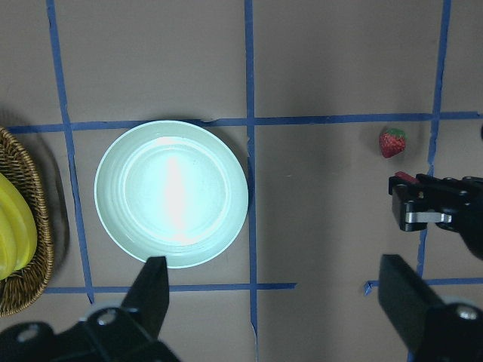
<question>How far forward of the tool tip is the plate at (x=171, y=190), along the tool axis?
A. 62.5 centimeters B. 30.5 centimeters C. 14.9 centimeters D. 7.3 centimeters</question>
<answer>B</answer>
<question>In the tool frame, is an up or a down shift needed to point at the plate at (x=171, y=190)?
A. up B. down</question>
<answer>B</answer>
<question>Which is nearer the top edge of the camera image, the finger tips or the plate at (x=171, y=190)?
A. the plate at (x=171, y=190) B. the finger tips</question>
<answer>A</answer>
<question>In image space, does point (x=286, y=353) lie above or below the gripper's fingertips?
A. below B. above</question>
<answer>A</answer>
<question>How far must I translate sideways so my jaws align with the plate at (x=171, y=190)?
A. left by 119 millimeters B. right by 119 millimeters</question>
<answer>A</answer>
